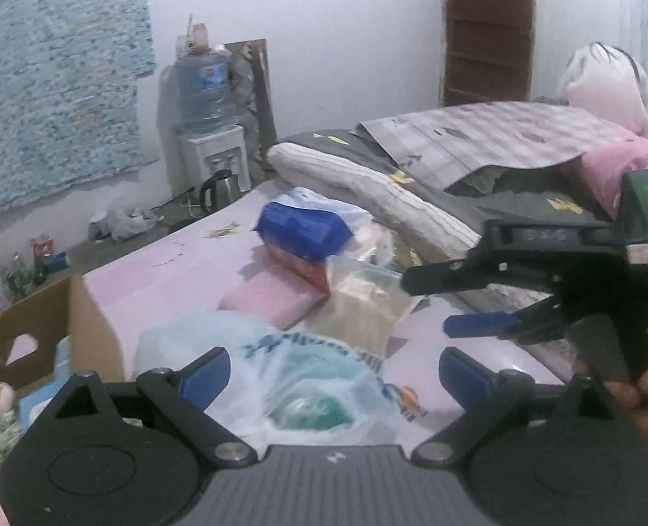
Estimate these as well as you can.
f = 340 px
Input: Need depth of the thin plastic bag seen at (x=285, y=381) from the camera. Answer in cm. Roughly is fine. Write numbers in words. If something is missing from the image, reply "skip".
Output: Twenty-three centimetres.
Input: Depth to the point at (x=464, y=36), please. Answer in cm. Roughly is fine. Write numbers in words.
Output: Two hundred one centimetres.
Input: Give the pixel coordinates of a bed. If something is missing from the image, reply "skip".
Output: (x=500, y=137)
